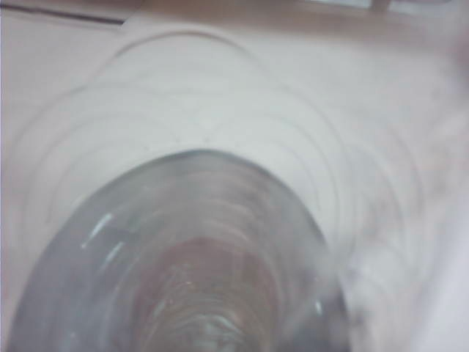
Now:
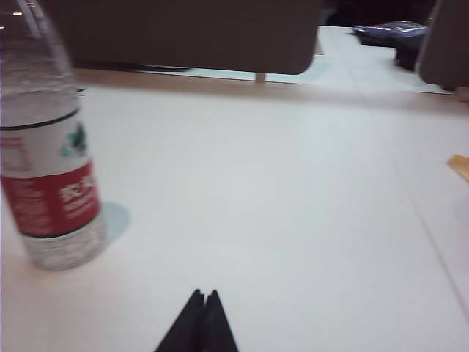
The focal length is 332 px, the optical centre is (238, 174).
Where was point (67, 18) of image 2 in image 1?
out of view
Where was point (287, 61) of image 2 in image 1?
out of view
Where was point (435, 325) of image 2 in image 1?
out of view
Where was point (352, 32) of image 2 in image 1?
out of view
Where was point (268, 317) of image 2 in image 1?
out of view
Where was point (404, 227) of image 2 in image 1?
out of view
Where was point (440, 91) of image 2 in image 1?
out of view
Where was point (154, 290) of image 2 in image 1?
out of view
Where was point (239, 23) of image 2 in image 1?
out of view
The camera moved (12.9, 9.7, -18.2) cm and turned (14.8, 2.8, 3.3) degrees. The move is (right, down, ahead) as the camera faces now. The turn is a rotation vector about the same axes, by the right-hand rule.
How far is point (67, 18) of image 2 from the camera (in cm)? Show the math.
In image 1: out of view, so can't triangulate
Depth ≈ 66.9 cm
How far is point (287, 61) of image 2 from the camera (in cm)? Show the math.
In image 1: out of view, so can't triangulate
Depth ≈ 66.4 cm
